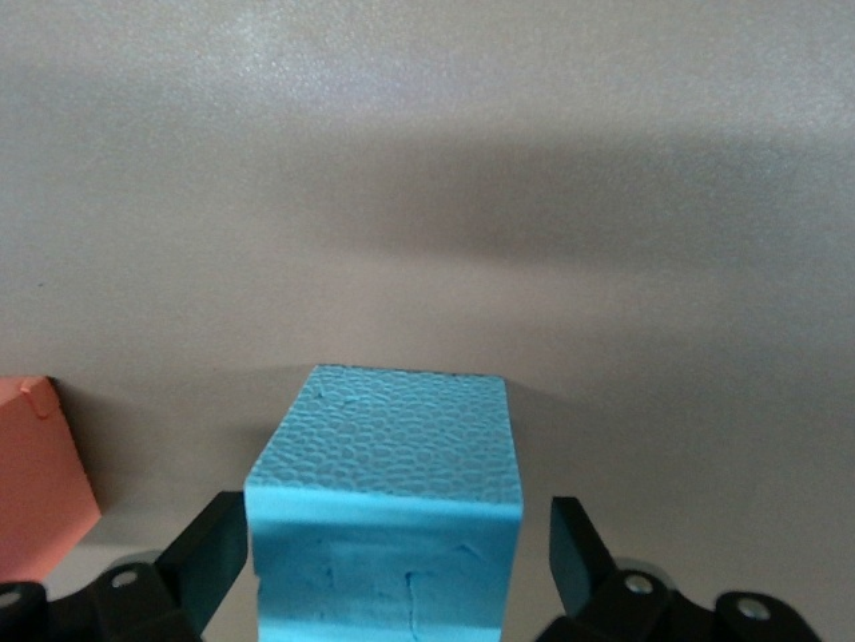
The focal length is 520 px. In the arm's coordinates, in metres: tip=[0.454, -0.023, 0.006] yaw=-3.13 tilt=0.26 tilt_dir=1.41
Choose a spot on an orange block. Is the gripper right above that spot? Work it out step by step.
Orange block: at (48, 508)
Going straight down, the gripper lands at: (403, 493)
Error right in the image ≈ -0.113 m
Error up in the image ≈ 0.005 m (as if seen from straight overhead; perspective puts the point's pixel below the landing spot)
Image right, in the arm's axes = (cos(yaw), sin(yaw)) = (cos(-3.13), sin(-3.13)) = (-1.000, -0.012)
Image up, in the arm's axes = (-sin(yaw), cos(yaw)) = (0.012, -1.000)
Move = error right · image right + error up · image up = -0.113 · (-1.000, -0.012) + 0.005 · (0.012, -1.000) = (0.113, -0.004) m
Target = tip + move = (0.454, -0.023) + (0.113, -0.004) = (0.567, -0.027) m
Length of the move = √(0.113² + (-0.004)²) = 0.113 m
Lined up (within 0.02 m)? 0.113 ≥ 0.02, so no
